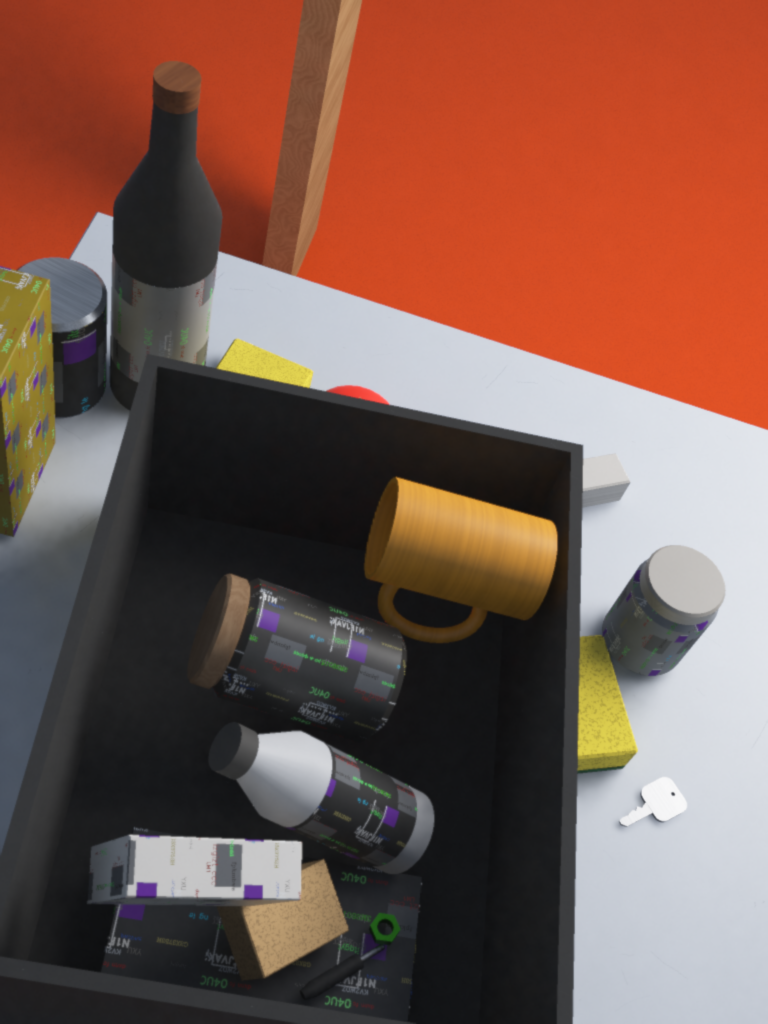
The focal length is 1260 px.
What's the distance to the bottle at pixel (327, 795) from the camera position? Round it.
approximately 74 centimeters
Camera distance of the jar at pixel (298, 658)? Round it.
approximately 77 centimeters
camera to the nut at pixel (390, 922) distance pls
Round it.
approximately 77 centimeters
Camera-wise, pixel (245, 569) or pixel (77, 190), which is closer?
pixel (245, 569)
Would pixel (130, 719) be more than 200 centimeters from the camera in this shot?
no
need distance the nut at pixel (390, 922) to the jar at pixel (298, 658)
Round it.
approximately 17 centimeters
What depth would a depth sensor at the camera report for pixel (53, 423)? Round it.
approximately 96 centimeters
